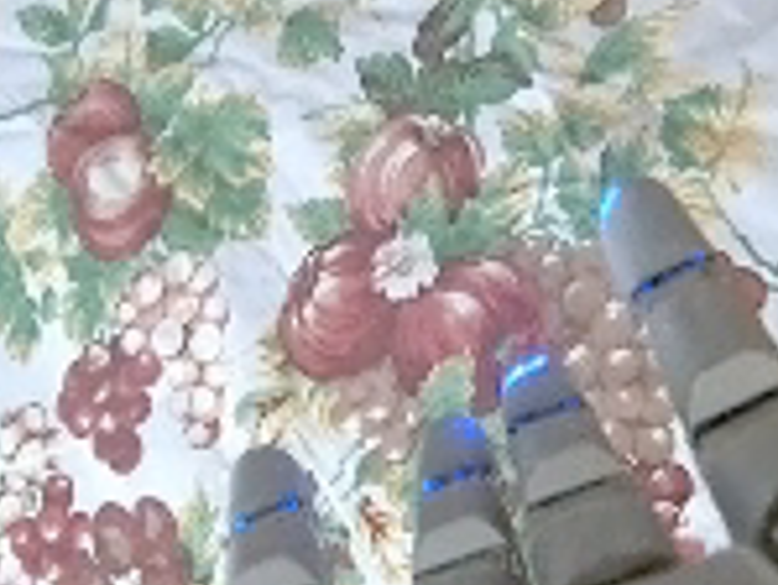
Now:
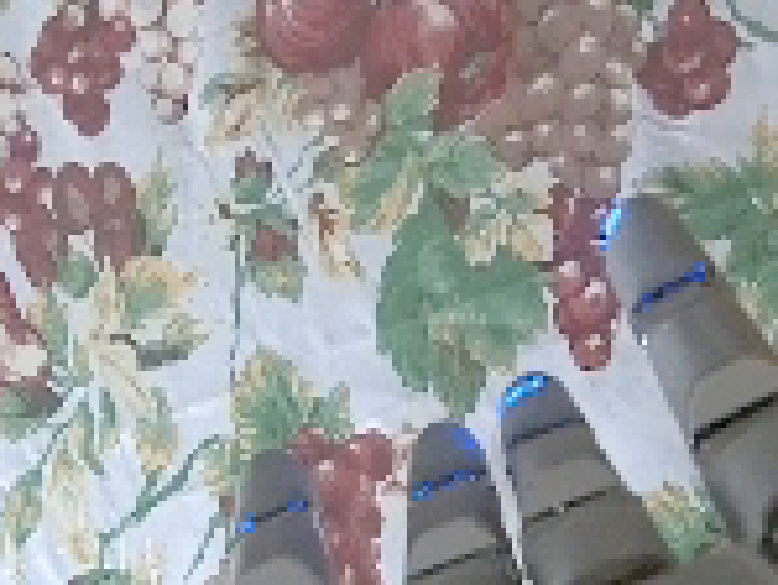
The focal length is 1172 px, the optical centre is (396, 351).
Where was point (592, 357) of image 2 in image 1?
out of view
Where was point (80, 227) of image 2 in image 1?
[124, 567]
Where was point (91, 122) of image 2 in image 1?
[125, 459]
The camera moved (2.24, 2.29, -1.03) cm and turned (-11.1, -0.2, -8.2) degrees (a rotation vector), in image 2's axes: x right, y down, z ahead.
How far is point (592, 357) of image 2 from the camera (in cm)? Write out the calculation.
Same point in image 1: out of view, so can't triangulate
Estimated depth ≈ 49.5 cm
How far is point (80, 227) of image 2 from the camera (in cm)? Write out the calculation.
Same point in image 1: (124, 567)
Lens distortion: small, but non-square pixels can throw off triangulation
Estimated depth ≈ 56.9 cm
